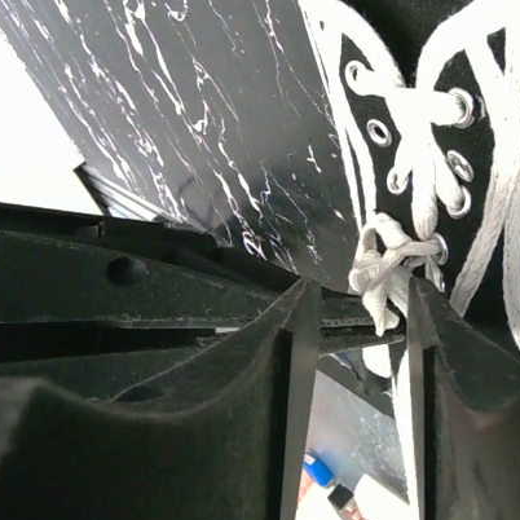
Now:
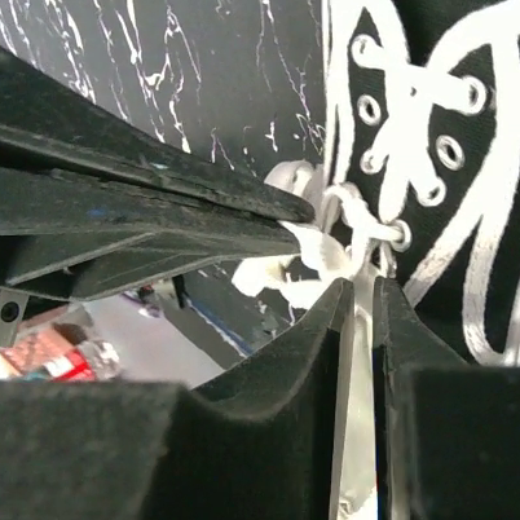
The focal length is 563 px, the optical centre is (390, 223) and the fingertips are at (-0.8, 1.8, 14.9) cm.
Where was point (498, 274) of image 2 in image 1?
out of view
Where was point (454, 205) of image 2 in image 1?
[478, 215]
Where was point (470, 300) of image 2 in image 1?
[513, 310]
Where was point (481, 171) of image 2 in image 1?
[491, 182]
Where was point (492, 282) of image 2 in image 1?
out of view
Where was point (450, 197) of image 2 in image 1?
[474, 206]
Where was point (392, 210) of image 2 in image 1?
[426, 225]
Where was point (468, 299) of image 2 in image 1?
[511, 309]
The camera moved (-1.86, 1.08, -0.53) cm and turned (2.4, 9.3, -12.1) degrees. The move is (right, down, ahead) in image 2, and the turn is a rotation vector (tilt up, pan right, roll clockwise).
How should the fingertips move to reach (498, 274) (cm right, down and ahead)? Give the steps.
Match in image 1: out of view, so can't triangulate
Estimated depth ~ 14.4 cm
Right of the camera = (x - centre x) * depth / focal length = (498 - 390) * 14.4 / 563 = 2.8 cm
Down from the camera = (y - centre y) * depth / focal length = (274 - 223) * 14.4 / 563 = 1.3 cm
Offset = (right, down, depth) - fingertips = (2.8, 1.3, 14.4) - (-0.8, 1.8, 14.9) = (3.6, -0.5, -0.5) cm
If I closed now, would that point be between the fingertips? maybe
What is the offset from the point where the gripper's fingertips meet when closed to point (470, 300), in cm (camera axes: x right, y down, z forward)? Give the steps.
Match in image 1: (513, 310)
Lens distortion: small
With the camera's turn undone = (513, 310) rotated by (-2.4, -9.3, 12.1) degrees = (398, 346)
Shift in x = 398 - 470 = -72 px
Pixels from centre = 398 - 390 = 8 px
Depth = (focal length * move right - pixels from centre * move ahead) / shift = (563 * (-1.86) - 8 * (-0.53)) / (-72) = (-1047.18 - (-4.24)) / (-72) = -1042.94 / (-72) = 14.5 cm
Right of the camera = (x - centre x) * depth / focal length = (470 - 390) * 14.5 / 563 = 2.1 cm
Down from the camera = (y - centre y) * depth / focal length = (300 - 223) * 14.5 / 563 = 2.0 cm
Offset = (right, down, depth) - fingertips = (2.1, 2.0, 14.5) - (-0.8, 1.8, 14.9) = (2.9, 0.2, -0.4) cm
If I closed now, would that point be between the fingertips? maybe
